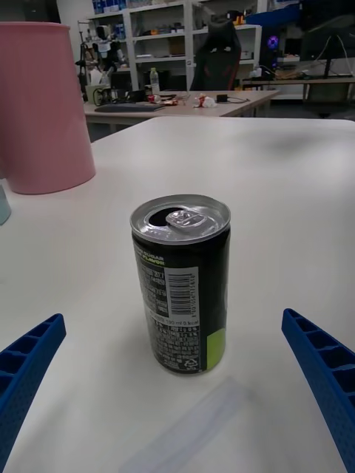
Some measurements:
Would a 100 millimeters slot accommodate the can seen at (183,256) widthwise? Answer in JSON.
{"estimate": true}
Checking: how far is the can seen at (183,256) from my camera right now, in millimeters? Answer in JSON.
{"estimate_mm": 136}
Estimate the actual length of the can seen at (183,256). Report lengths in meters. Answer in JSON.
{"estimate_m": 0.110}
